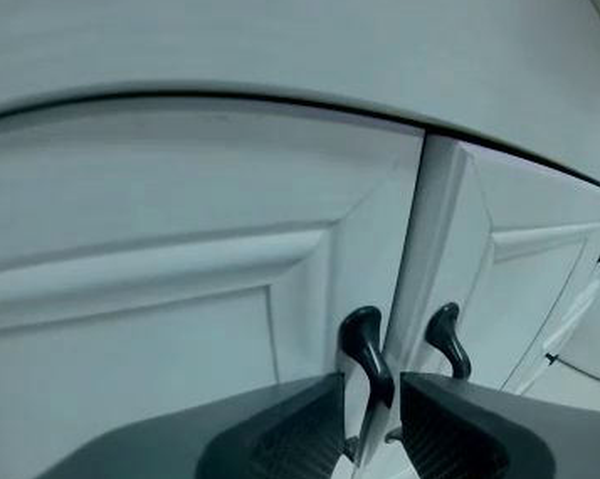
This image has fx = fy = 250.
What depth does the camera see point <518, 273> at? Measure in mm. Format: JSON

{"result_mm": 105}

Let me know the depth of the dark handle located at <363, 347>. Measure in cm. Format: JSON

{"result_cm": 8.9}

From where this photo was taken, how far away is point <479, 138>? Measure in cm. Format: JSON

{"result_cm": 7.5}

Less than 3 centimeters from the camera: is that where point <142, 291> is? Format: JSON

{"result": false}

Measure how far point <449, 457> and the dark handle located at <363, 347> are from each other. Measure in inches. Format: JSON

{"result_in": 1.9}

